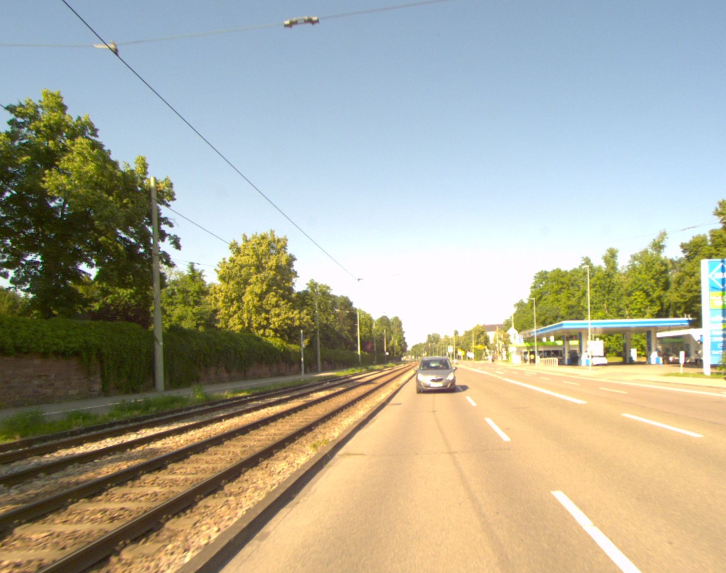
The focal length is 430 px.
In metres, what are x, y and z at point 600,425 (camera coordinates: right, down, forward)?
(5.56, 3.20, 9.09)

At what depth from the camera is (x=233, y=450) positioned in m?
8.91

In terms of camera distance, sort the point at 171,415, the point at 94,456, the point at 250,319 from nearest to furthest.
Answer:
the point at 94,456 < the point at 171,415 < the point at 250,319

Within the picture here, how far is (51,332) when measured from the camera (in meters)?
17.6

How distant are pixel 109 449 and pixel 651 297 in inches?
3266

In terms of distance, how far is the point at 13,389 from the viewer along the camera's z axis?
1583 cm

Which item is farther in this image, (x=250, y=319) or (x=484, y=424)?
(x=250, y=319)

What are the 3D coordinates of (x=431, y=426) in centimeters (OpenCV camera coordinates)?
(171, 345, 1025)

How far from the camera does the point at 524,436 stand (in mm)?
8246

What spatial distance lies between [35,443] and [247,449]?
4548 millimetres

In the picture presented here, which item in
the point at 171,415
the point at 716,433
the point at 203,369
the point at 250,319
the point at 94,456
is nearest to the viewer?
the point at 716,433

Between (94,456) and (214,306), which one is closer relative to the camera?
(94,456)

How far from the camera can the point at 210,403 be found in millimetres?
16825

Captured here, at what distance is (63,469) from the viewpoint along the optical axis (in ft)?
27.0

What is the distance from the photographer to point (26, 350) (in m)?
16.1

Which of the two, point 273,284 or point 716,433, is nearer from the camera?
point 716,433

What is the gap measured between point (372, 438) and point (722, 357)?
79.7ft

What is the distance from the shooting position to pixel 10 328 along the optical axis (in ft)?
52.9

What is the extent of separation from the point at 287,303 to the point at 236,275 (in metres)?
5.73

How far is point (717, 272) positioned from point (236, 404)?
26.4m

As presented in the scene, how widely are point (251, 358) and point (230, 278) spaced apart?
19.3 m

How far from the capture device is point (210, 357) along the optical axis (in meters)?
27.9

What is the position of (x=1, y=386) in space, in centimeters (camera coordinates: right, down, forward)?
(-1136, 336, 1557)
